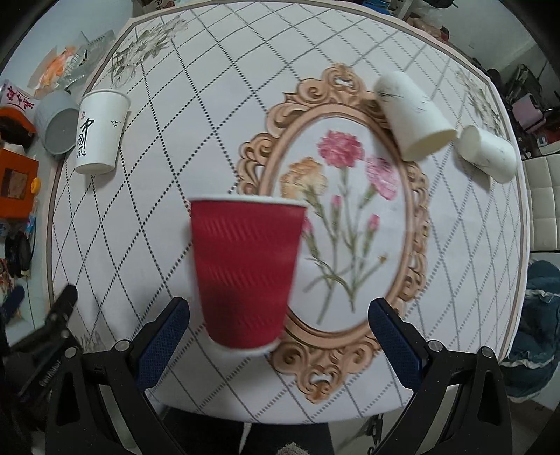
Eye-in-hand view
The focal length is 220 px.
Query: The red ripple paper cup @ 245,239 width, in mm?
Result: 64 mm
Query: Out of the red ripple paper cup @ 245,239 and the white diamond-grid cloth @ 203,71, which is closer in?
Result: The red ripple paper cup
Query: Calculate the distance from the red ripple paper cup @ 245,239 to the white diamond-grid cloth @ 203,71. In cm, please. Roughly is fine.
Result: 23 cm
